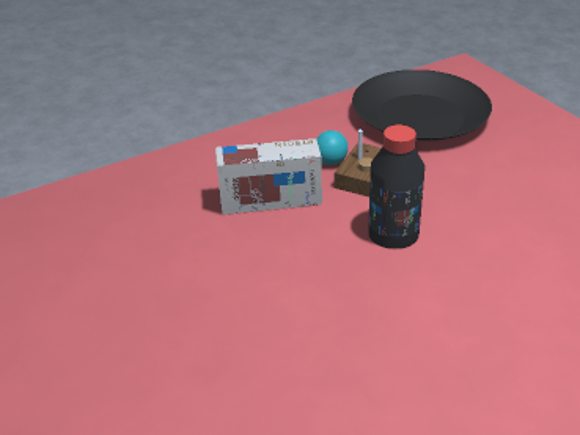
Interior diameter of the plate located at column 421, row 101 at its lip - 6.8 inches
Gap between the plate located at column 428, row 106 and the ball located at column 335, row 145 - 1.8 inches
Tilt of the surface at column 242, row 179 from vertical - 0 deg
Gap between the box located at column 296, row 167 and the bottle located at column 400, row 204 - 2.5 inches
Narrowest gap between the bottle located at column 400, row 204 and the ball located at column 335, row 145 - 4.0 inches
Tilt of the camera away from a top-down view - 53 deg
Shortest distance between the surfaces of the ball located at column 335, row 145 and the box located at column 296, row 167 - 1.3 inches
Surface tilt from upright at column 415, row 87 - 64 deg
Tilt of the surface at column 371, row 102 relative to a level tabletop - 28 deg
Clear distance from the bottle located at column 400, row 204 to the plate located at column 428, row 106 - 5.0 inches
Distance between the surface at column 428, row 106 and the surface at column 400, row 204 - 11.7 inches
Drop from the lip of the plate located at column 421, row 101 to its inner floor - 0.8 inches
